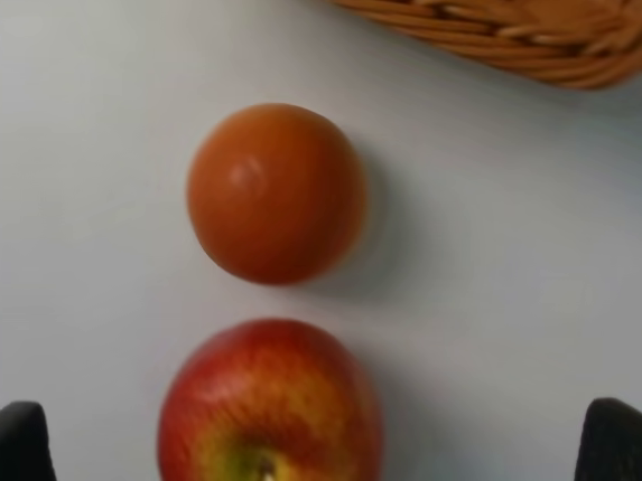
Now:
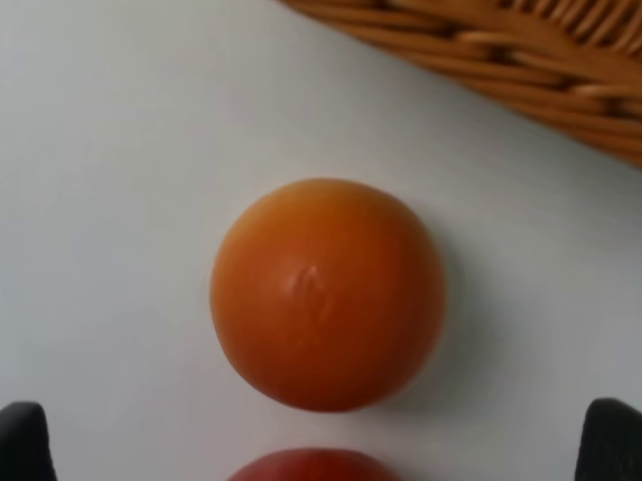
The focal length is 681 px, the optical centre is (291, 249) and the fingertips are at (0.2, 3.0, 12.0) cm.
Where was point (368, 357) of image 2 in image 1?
[299, 232]
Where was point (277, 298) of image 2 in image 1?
[232, 192]
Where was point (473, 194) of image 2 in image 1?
[397, 120]
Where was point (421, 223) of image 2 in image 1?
[350, 140]
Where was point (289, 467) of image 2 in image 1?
[242, 328]
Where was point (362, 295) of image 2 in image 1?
[293, 186]
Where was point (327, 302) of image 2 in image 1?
[267, 192]
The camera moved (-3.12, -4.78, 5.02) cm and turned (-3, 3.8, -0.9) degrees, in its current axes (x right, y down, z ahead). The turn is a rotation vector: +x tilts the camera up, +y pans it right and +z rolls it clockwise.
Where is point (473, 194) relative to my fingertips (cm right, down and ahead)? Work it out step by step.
In image 1: (397, 120)
Lens distortion: small
Corrected for the turn = (397, 120) rotated by (3, -3.8, 0.9) degrees = (354, 85)
Parallax in x = 354 - 473 = -119 px
Pixels from centre = 354 - 291 = 63 px
Depth = (focal length * move right - pixels from centre * move ahead) / parallax = (681 * (-3.12) - 63 * 5.02) / (-119) = (-2124.72 - 316.26) / (-119) = -2440.98 / (-119) = 20.5 cm
Right of the camera = (x - centre x) * depth / focal length = (473 - 291) * 20.5 / 681 = 5.5 cm
Down from the camera = (y - centre y) * depth / focal length = (194 - 249) * 20.5 / 681 = -1.7 cm
From the fingertips = (right, down, depth) - fingertips = (5.5, -1.7, 20.5) - (0.2, 3.0, 12.0) = (5.3, -4.7, 8.5) cm
Between the fingers? no
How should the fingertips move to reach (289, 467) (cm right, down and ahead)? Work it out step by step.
In image 1: (242, 328)
Lens distortion: small
Corrected for the turn = (242, 328) rotated by (3, -3.8, 0.9) degrees = (196, 291)
Parallax in y = 291 - 467 = -176 px
Pixels from centre = 291 - 249 = 42 px
Depth = (focal length * move down - pixels from centre * move ahead) / parallax = (681 * (-4.78) - 42 * 5.02) / (-176) = (-3255.18 - 210.84) / (-176) = -3466.02 / (-176) = 19.7 cm
Right of the camera = (x - centre x) * depth / focal length = (289 - 291) * 19.7 / 681 = -0.1 cm
Down from the camera = (y - centre y) * depth / focal length = (467 - 249) * 19.7 / 681 = 6.3 cm
From the fingertips = (right, down, depth) - fingertips = (-0.1, 6.3, 19.7) - (0.2, 3.0, 12.0) = (-0.3, 3.3, 7.7) cm
Between the fingers? no
